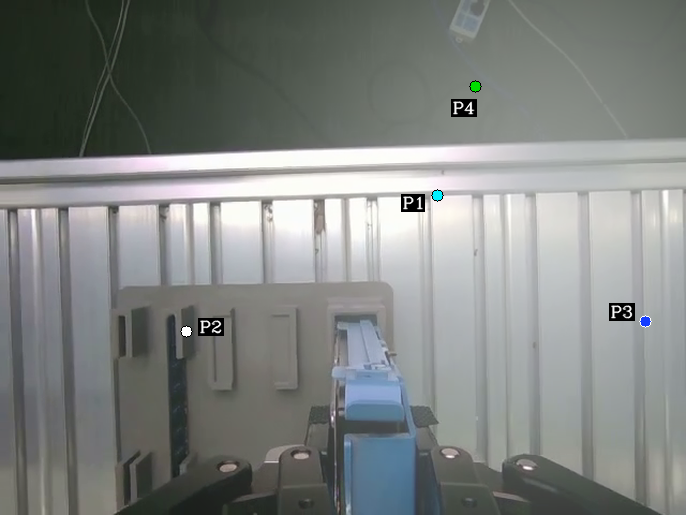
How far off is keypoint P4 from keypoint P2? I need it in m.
1.081 m.

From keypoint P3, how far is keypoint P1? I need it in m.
0.182 m.

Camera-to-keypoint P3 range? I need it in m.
0.315 m.

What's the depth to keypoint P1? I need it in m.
0.321 m.

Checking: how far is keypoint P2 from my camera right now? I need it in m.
0.300 m.

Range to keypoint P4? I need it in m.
1.126 m.

